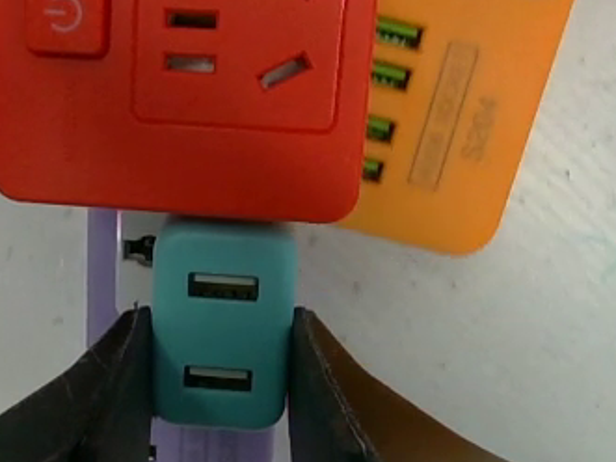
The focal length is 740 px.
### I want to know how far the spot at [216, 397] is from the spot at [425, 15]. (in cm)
9.4 cm

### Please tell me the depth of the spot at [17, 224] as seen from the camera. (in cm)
20.0 cm

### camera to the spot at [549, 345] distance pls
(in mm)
216 mm

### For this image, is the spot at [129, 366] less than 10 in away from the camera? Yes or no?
yes

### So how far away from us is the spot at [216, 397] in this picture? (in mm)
134 mm

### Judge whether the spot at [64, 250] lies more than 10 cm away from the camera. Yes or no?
yes

